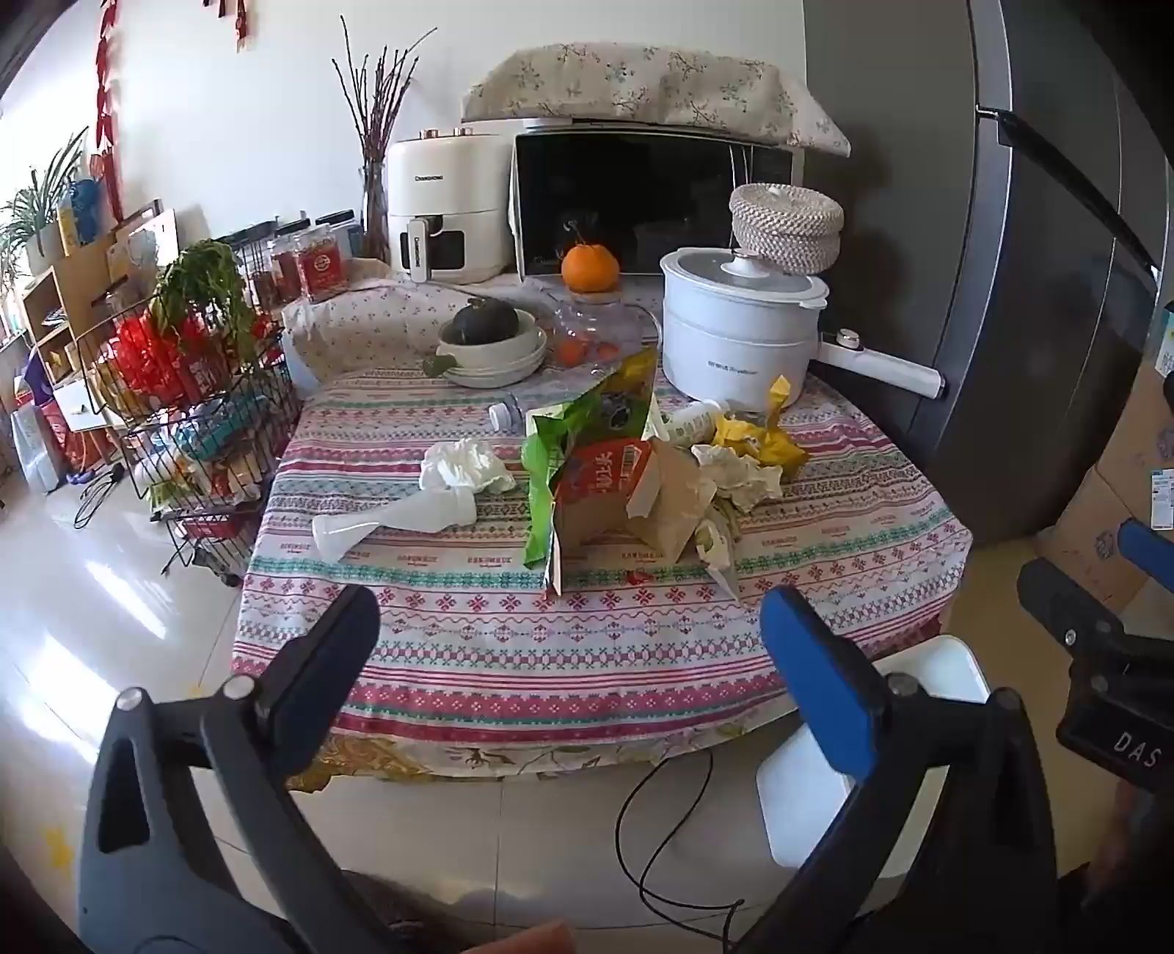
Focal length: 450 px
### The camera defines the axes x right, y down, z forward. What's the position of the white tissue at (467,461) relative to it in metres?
-0.106, -0.001, 0.461

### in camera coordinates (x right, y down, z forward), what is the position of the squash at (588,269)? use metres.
0.027, -0.262, 0.574

